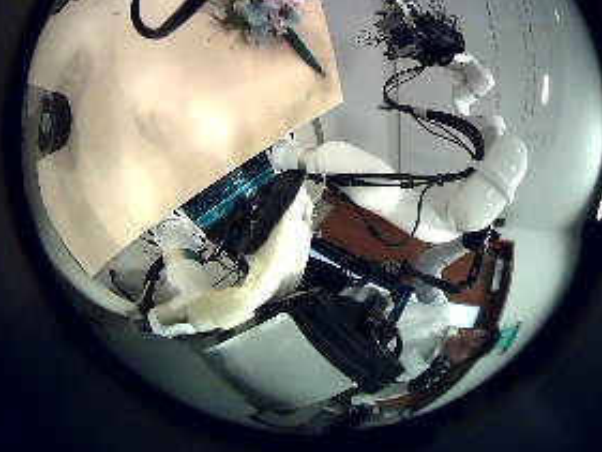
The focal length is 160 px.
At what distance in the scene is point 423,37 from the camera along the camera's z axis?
11.7 cm

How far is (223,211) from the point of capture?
0.534 m

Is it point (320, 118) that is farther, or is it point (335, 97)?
point (320, 118)

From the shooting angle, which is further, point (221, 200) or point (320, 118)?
point (320, 118)

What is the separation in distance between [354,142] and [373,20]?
1.003 m

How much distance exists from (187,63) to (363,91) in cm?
110.9

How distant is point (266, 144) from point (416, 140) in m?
1.054

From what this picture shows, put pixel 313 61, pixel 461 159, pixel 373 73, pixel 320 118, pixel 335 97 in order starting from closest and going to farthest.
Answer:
pixel 313 61 < pixel 335 97 < pixel 373 73 < pixel 461 159 < pixel 320 118

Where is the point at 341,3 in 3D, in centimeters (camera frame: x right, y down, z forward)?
(23.6, -125.8, 29.3)

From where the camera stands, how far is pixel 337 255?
2.870ft

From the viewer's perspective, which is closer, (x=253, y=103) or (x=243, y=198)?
(x=253, y=103)

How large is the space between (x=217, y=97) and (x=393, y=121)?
111.5 centimetres

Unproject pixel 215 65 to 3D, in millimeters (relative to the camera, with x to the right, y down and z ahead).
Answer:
(-230, -343, 229)

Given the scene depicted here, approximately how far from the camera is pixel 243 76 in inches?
11.19

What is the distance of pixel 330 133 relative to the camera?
53.30 inches

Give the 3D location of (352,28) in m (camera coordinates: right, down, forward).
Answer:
(0.318, -1.134, 0.434)

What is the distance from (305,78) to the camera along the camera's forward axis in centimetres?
39.5

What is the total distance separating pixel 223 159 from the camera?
0.394m

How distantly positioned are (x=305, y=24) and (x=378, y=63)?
0.643 metres

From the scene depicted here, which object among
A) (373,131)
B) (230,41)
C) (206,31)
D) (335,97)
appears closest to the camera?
(206,31)

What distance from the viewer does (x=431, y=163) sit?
93.3cm

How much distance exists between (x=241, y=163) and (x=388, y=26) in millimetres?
503

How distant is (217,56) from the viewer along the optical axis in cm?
21.6
